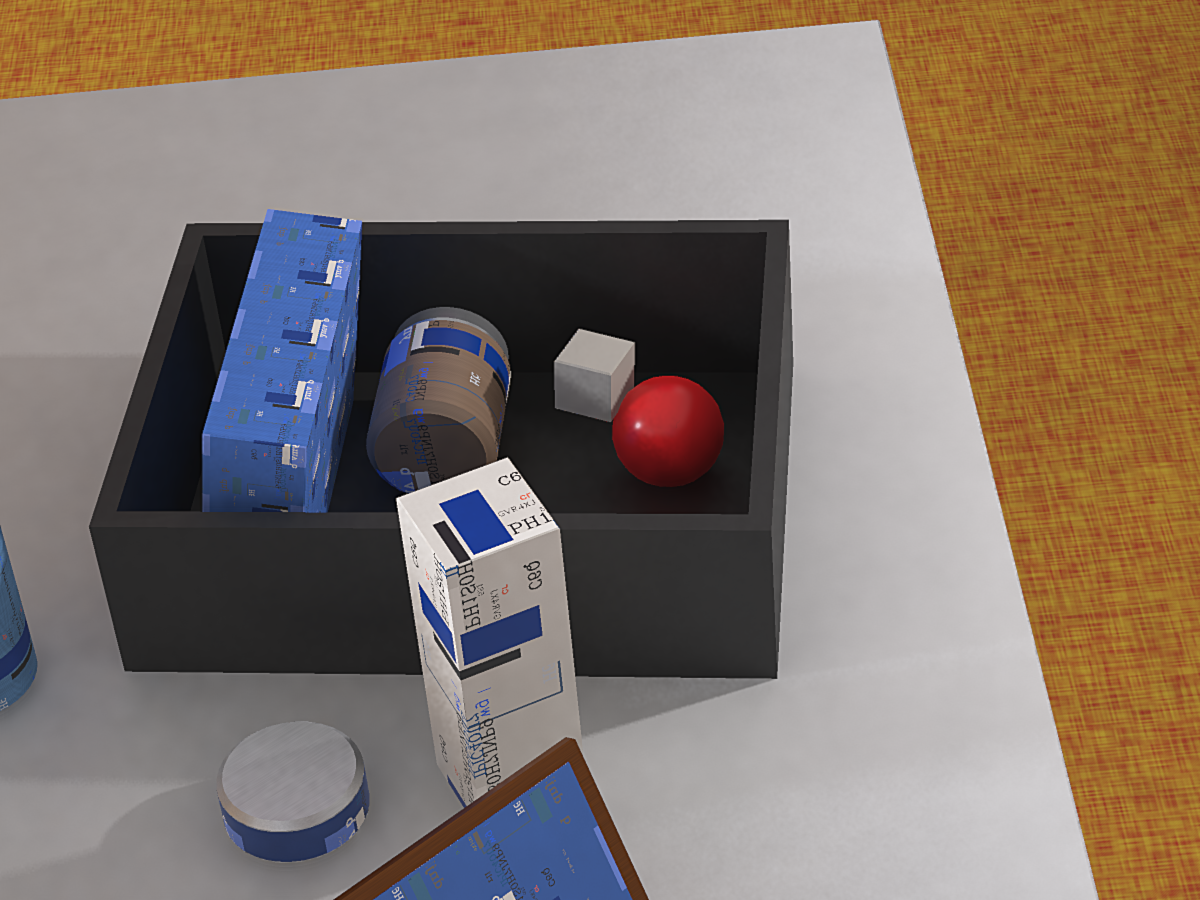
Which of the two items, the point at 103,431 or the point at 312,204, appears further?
the point at 312,204

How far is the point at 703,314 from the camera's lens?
190.5 centimetres

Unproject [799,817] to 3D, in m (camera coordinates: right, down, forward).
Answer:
(0.113, 0.209, 1.632)

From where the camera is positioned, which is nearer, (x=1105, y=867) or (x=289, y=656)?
(x=289, y=656)

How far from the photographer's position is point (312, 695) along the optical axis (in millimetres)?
1733

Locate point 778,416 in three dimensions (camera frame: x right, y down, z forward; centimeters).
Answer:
(10.7, -2.0, 172.4)

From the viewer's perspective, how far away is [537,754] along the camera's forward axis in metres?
1.61

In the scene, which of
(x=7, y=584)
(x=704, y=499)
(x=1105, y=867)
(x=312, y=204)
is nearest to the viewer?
(x=7, y=584)

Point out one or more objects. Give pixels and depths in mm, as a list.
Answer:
- can (293, 792): 1626 mm

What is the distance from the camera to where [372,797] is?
1.67 m

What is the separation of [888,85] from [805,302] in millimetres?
275

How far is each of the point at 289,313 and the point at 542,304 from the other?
0.21 m

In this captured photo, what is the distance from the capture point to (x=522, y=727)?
159.6 cm

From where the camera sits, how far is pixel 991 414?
127.48 inches

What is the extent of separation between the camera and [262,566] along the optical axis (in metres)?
1.69

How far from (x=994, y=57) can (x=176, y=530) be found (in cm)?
231.5

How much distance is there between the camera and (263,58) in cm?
390.8

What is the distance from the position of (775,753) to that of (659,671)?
0.09 m
